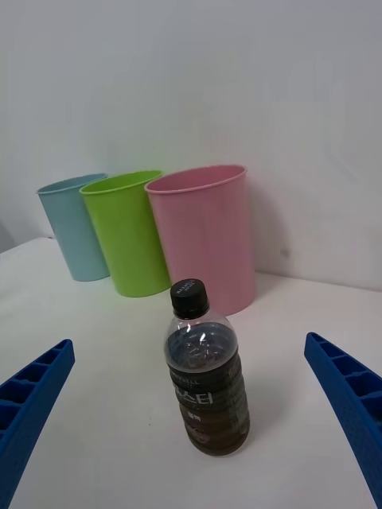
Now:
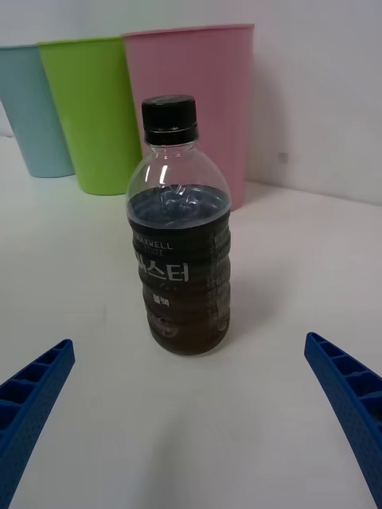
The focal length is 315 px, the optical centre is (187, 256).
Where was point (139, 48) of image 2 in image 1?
[160, 201]
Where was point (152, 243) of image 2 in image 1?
[184, 380]
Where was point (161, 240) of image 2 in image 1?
[190, 378]
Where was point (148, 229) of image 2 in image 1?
[181, 372]
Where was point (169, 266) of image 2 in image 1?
[197, 395]
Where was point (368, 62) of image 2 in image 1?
[340, 184]
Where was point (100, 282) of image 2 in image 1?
[143, 387]
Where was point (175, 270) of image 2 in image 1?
[202, 397]
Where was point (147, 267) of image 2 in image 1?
[182, 394]
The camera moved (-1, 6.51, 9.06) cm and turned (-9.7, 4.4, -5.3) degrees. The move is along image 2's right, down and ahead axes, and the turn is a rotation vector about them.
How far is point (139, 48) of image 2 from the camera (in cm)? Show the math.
In image 1: (160, 201)
Lens distortion: too large to triangulate
Depth by eye ~ 33.0 cm
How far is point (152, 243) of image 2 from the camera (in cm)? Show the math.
In image 1: (184, 380)
Lens distortion: small
Without the rotation = (184, 380) rotated by (9.7, -4.4, 5.3) degrees = (152, 320)
Parallax in y = 320 - 243 = 77 px
Pixels from centre = 320 - 256 = 64 px
Depth = (focal length * move down - pixels from centre * move ahead) / parallax = (315 * 6.51 - 64 * 9.06) / 77 = (2050.65 - 579.84) / 77 = 1470.81 / 77 = 19.1 cm
